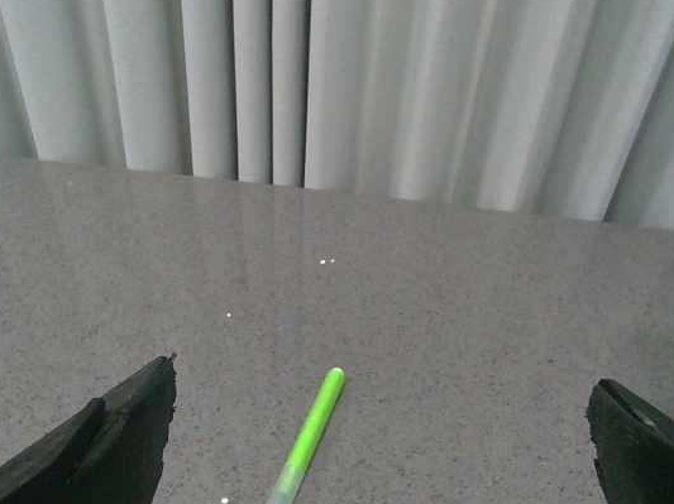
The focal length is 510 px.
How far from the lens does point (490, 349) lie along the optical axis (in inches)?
17.91

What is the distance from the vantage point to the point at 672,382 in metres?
0.429

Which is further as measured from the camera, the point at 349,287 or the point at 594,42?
the point at 594,42

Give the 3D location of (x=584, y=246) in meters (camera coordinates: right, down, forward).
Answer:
(0.308, -0.006, 0.627)

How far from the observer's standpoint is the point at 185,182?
73.9cm

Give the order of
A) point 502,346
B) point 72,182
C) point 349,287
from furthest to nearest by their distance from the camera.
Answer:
point 72,182 > point 349,287 > point 502,346

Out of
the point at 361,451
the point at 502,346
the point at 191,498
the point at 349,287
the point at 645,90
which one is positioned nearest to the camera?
the point at 191,498

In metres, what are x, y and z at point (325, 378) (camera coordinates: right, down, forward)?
(-0.009, 0.105, 0.414)

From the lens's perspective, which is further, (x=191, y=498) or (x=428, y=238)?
(x=428, y=238)

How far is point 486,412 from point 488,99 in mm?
433

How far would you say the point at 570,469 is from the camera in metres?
0.349

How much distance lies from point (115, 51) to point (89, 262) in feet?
0.985

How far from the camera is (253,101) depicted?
0.679 m

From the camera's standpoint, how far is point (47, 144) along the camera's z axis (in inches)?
29.82

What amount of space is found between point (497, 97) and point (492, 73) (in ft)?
0.100

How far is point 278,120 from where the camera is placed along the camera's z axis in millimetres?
688

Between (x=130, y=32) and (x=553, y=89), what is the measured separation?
1.773 ft

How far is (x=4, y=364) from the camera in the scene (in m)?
0.410

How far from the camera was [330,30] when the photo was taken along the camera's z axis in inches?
24.46

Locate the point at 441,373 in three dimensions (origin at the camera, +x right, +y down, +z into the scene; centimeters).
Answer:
(8.9, 10.3, 42.6)

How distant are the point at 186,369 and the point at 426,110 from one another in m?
0.443

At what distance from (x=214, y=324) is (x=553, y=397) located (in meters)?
0.302

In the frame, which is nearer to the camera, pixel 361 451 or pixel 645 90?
pixel 361 451
